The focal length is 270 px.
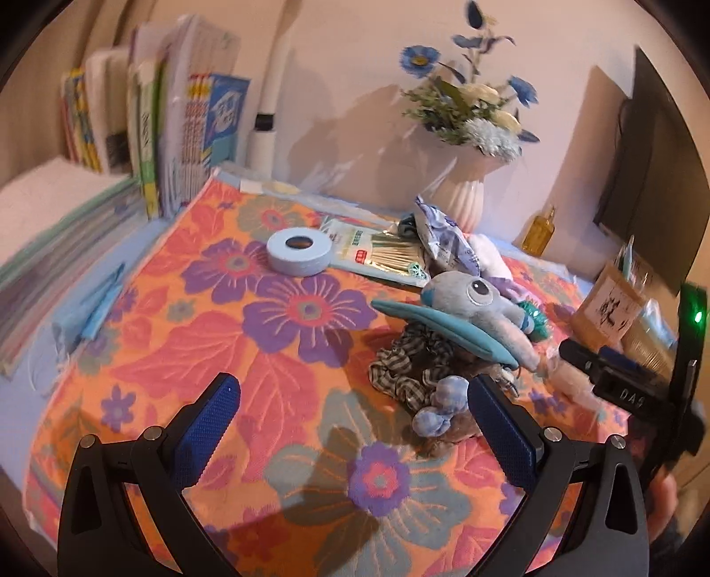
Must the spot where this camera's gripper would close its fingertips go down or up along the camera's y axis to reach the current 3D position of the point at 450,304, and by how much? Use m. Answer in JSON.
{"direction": "up", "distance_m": 0.028}

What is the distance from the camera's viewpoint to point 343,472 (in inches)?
5.21

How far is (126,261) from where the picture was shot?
8.47 inches

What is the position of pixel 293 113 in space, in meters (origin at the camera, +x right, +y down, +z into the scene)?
(-0.107, -0.331, 0.405)

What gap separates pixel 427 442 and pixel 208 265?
245mm

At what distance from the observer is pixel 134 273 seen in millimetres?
201

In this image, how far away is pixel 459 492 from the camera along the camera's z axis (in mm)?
130

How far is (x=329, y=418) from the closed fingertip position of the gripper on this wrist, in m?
0.05

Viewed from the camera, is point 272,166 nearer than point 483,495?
No

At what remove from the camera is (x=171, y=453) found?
2.16 inches

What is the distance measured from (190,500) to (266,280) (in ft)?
0.65

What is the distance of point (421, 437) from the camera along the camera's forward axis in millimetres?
160

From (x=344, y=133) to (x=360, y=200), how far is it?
13.9 centimetres

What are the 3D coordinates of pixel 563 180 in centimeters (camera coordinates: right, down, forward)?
(49.7, -27.2, 45.6)

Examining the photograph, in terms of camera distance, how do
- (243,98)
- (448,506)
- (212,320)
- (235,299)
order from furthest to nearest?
(243,98) → (235,299) → (212,320) → (448,506)

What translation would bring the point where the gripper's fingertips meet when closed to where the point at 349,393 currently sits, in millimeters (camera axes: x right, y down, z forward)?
(-2, 31, 47)

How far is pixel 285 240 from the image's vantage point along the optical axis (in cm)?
27.5

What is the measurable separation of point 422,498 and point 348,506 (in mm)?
46

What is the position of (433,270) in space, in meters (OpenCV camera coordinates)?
(0.097, -0.031, 0.317)

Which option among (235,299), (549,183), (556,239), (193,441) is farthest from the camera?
(556,239)

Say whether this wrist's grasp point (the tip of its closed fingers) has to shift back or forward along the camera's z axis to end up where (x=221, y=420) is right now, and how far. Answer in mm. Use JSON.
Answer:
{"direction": "back", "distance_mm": 42}

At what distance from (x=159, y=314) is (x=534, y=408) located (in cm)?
33.5

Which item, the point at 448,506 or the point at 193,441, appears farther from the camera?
the point at 448,506

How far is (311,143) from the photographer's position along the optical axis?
44.4 cm

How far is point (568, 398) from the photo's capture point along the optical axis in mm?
209

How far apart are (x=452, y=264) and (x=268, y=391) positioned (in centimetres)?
23.3

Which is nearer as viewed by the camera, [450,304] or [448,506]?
[448,506]
